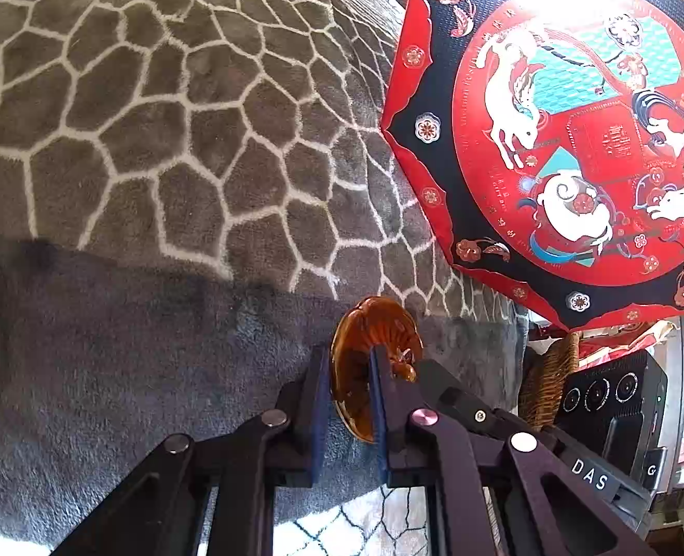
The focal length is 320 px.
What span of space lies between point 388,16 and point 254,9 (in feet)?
0.60

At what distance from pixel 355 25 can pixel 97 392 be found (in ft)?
0.87

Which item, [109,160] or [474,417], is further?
[474,417]

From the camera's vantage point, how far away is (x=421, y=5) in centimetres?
12.0

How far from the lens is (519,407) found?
0.31 metres

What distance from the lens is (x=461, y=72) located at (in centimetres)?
13.4

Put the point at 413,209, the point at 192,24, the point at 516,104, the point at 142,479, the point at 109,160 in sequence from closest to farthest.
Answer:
the point at 142,479
the point at 109,160
the point at 192,24
the point at 516,104
the point at 413,209

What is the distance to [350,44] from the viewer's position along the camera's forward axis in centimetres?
17.2

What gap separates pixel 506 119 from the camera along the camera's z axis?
0.14m

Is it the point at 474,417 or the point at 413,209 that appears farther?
the point at 413,209

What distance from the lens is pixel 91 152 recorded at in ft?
0.23

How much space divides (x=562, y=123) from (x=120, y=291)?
0.20 metres

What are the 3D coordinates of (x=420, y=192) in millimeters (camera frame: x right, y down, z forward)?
(49, -54, 194)

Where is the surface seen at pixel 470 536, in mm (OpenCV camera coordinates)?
(21, 44, 38)

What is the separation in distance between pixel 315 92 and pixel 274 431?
0.15 metres

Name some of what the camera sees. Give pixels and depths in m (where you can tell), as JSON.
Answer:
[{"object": "grey patterned carpet", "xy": [146, 135], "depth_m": 0.085}, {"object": "amber glass dish", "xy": [369, 342]}, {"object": "rug", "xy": [156, 98], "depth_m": 0.088}, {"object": "red octagonal box", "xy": [587, 135], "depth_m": 0.115}]

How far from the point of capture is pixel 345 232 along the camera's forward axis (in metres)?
0.15

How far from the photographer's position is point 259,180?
4.59 inches
